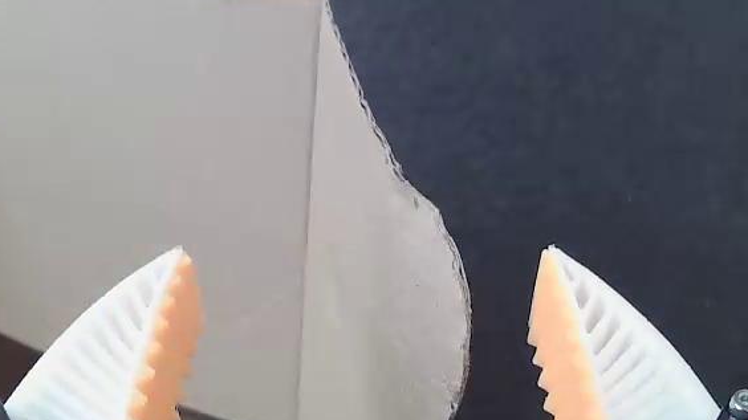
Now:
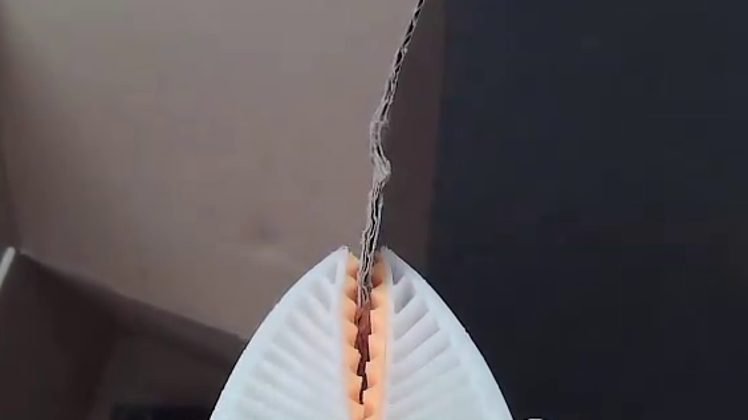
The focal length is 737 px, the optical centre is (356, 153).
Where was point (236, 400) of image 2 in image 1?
on the gripper
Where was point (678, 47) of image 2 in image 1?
[590, 50]
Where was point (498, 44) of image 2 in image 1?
[399, 55]
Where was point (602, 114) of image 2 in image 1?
[508, 126]
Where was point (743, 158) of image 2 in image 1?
[660, 167]
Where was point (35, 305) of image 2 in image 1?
out of view
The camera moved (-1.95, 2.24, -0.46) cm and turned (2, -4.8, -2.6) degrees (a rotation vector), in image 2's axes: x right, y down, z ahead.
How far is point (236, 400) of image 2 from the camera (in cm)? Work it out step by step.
In image 1: it moves with the camera, so can't triangulate
Estimated depth ≈ 10.7 cm
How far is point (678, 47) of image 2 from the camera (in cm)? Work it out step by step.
In image 1: (590, 50)
Lens distortion: too large to triangulate
Estimated depth ≈ 35.3 cm
